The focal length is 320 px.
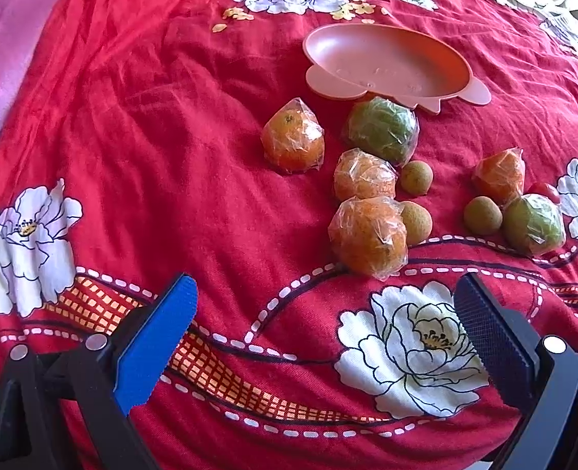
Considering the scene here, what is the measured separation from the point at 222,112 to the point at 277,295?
0.475 ft

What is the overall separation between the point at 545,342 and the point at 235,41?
0.321 meters

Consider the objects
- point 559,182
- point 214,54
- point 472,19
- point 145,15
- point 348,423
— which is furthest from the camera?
point 472,19

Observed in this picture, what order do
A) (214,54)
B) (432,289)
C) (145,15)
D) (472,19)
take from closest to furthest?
(432,289) < (214,54) < (145,15) < (472,19)

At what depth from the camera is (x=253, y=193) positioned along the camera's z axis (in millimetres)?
184

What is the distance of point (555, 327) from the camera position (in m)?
0.141

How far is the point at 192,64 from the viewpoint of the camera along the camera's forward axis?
256 mm

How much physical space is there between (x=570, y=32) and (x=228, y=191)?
5.331ft

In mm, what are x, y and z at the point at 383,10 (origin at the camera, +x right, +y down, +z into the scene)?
(110, -270, 300)

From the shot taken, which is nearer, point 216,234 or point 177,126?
point 216,234

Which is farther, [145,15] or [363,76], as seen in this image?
[145,15]

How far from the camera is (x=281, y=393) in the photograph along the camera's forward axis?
0.472 feet

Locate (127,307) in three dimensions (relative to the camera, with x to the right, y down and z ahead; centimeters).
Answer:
(-9.3, 4.3, 16.2)

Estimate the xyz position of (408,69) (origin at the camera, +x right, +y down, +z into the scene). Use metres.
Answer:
(0.114, -0.158, 0.259)

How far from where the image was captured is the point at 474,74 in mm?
263

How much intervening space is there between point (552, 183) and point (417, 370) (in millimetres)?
195

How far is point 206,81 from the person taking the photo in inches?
9.64

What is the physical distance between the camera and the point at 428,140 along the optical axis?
0.216 m

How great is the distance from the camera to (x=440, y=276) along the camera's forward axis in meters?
0.167

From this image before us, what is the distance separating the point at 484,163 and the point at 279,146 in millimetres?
145

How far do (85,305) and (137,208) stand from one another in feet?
0.223

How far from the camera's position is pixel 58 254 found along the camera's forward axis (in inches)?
6.29
